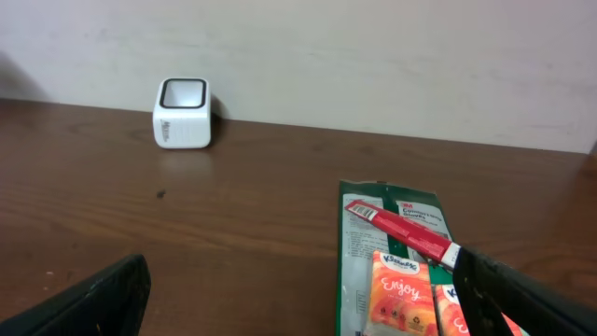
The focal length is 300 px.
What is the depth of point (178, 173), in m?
0.441
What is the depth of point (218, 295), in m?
0.275
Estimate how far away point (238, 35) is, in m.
0.544
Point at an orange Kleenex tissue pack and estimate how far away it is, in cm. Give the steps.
Pixel: (401, 315)
Endpoints: (370, 293), (432, 293)
Size in pixels = 432 - 370 = 62 px
Physical size ≈ 5.0 cm
Distance from the camera = focal length * physical size / size in pixels = 300 * 5.0 / 62 = 24.2 cm
